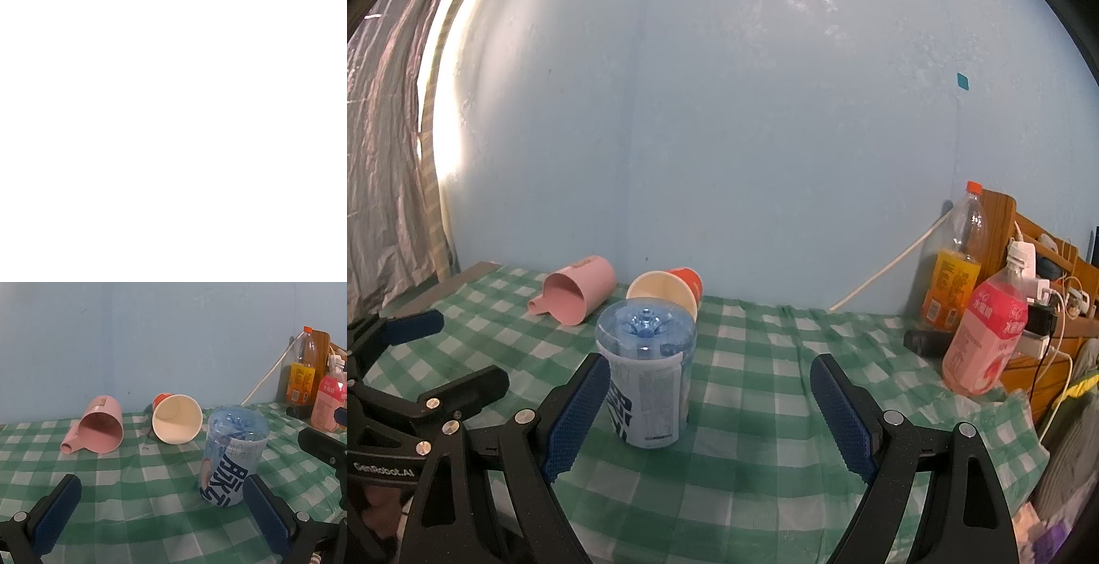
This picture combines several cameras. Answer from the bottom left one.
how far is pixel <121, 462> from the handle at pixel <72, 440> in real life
Approximately 88 mm
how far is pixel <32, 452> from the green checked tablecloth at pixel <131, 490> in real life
Approximately 198 mm
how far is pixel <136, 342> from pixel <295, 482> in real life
Approximately 409 mm
